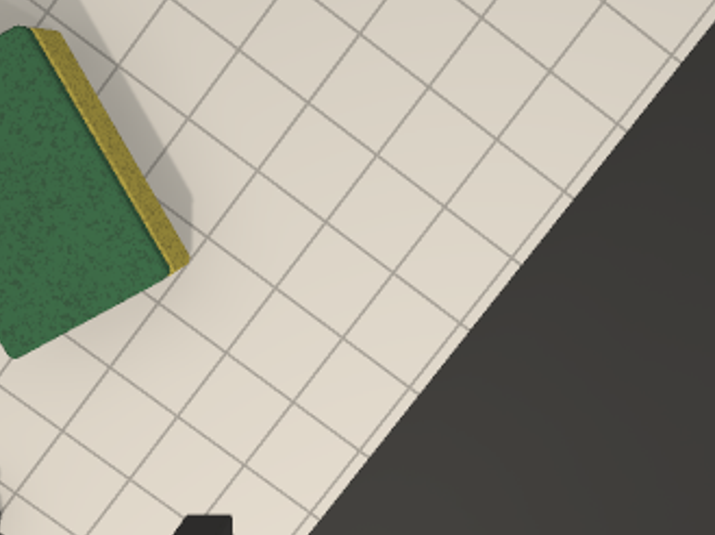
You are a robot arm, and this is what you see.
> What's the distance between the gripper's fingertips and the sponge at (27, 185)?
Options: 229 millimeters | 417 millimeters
229 millimeters
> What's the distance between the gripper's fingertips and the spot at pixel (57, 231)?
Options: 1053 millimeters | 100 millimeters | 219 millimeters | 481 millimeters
219 millimeters
